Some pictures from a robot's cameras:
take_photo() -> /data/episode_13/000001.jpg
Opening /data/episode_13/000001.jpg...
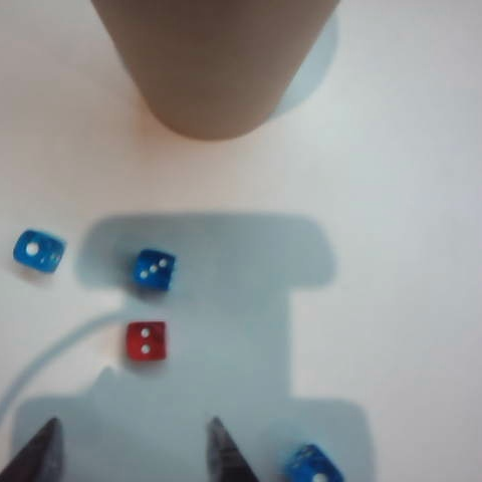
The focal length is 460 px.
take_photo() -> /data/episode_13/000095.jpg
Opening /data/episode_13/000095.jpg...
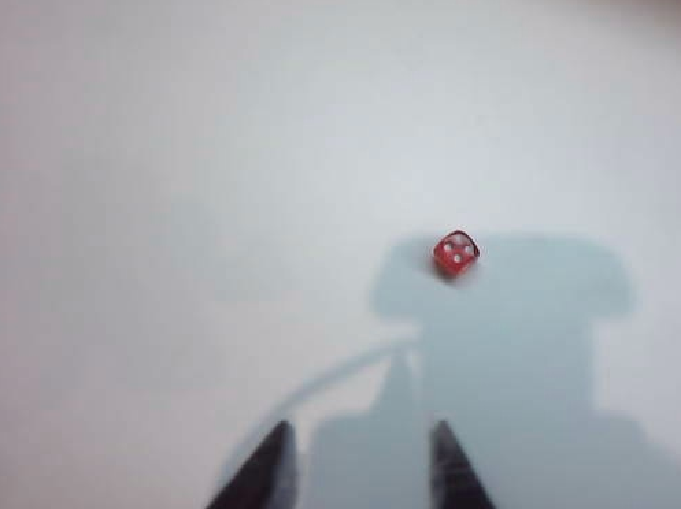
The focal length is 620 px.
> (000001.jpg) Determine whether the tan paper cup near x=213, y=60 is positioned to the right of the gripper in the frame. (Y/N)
Y
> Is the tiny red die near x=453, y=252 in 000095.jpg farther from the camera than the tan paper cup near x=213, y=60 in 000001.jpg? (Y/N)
Y
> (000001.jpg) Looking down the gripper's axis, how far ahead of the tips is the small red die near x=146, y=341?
0.041 m
